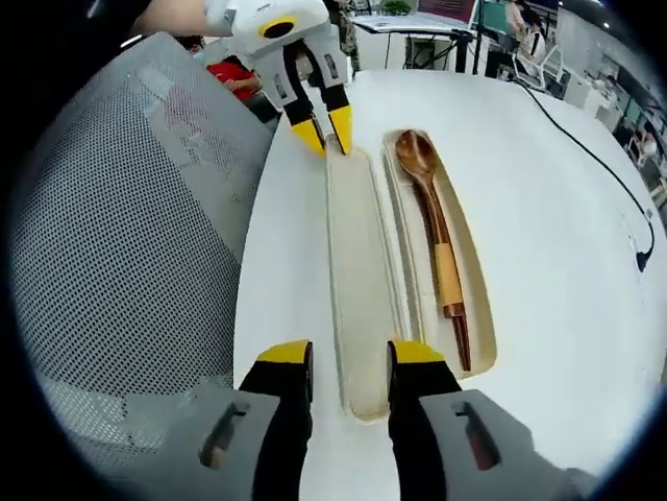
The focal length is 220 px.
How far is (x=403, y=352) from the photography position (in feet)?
0.299

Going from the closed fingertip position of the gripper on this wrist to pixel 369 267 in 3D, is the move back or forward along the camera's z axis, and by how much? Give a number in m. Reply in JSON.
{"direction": "forward", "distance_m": 0.026}

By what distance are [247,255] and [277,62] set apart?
183mm

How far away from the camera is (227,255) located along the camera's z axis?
0.679 ft

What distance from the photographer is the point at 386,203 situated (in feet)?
0.662

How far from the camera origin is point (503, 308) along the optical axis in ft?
0.461

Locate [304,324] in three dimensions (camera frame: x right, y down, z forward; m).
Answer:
(-0.031, 0.061, 0.160)

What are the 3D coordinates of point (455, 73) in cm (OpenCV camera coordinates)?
(27.0, -41.5, 36.2)

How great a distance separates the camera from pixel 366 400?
105 mm

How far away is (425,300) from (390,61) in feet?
7.023

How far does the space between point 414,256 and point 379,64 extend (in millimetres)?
2126

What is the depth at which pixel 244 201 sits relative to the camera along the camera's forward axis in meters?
0.239

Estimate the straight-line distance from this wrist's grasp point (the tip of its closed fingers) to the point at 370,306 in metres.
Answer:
0.020

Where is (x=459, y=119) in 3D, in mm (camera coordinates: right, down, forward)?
(171, -187, 258)

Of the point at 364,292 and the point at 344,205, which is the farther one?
the point at 344,205

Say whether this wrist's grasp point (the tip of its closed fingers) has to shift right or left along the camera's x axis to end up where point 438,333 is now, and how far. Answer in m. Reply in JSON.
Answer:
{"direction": "right", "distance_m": 0.057}

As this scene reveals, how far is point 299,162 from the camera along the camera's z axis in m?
0.249

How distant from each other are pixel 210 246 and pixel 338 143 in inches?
6.54

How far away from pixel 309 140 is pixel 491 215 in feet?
0.622

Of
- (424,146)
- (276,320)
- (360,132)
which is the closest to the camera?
(276,320)

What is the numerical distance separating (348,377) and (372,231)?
4.24 inches

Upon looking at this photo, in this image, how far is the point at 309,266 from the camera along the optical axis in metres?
0.183

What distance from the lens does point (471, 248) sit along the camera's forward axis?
0.483 feet

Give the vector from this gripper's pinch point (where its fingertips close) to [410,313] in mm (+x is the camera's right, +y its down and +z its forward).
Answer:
(37, -5, 24)

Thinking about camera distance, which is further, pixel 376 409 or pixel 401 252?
pixel 401 252

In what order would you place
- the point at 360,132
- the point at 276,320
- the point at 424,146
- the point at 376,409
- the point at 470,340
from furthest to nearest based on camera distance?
the point at 360,132
the point at 424,146
the point at 276,320
the point at 470,340
the point at 376,409
